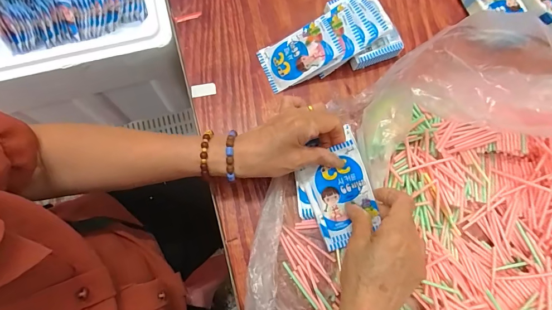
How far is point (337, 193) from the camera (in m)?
0.36
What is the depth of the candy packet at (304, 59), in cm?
43.6
